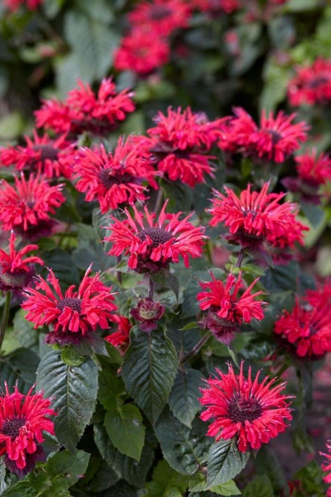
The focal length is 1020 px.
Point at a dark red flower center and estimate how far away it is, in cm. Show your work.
Pixel: (155, 235)
Edges: (136, 234), (172, 237)
Size in the image = √((172 − 136)² + (237 − 234)²) = 36 px
Actual size ≈ 2.2 cm
Distance from the camera = focal length × actual size / size in the image = 1020 × 2.2 / 36 = 62.3 cm
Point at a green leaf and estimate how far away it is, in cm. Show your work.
Pixel: (68, 395)
Edges: (59, 351), (75, 446)
Size in the image = √((75 − 59)² + (446 − 351)²) = 96 px
Actual size ≈ 6.1 cm
Distance from the camera = focal length × actual size / size in the image = 1020 × 6.1 / 96 = 64.8 cm
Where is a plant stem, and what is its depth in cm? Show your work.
Pixel: (195, 348)
Edges: (181, 363), (210, 333)
Size in the image = √((210 − 181)² + (363 − 333)²) = 42 px
Actual size ≈ 2.8 cm
Distance from the camera = focal length × actual size / size in the image = 1020 × 2.8 / 42 = 68.0 cm
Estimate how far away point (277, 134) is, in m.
0.785
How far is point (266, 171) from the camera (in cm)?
78.7
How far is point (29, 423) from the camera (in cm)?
60.5
